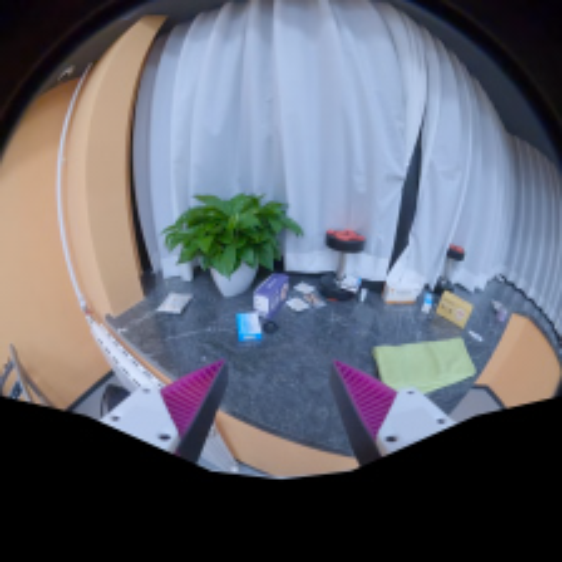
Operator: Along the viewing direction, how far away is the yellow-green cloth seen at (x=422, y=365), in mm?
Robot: About 533mm from the camera.
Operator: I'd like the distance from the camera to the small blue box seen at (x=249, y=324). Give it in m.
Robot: It's 0.696m away.
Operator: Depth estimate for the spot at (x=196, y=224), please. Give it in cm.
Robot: It's 70.6cm away.
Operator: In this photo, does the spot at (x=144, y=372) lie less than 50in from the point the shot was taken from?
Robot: yes
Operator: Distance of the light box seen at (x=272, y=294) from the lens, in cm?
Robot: Roughly 75.5cm.
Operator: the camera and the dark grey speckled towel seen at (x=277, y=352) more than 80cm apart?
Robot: no
